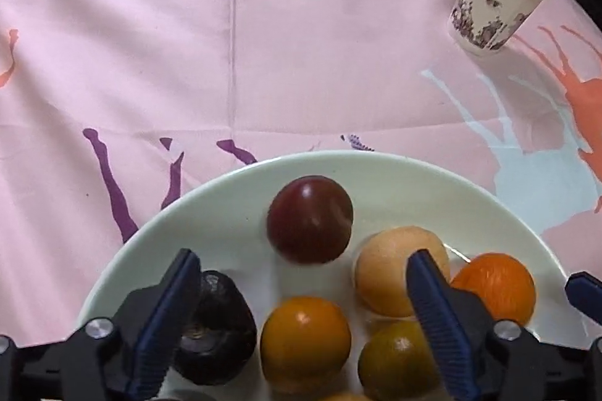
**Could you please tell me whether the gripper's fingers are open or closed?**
The gripper's fingers are open.

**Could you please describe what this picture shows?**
A gripper is held over a pale dish of round, fruit-like items in various colours, set on a pink patterned cloth.

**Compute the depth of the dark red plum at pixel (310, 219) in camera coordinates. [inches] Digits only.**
6

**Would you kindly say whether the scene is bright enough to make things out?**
Yes, the scene is lit well enough to see things clearly.

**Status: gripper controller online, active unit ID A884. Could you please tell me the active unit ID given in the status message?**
Unit ID A884.

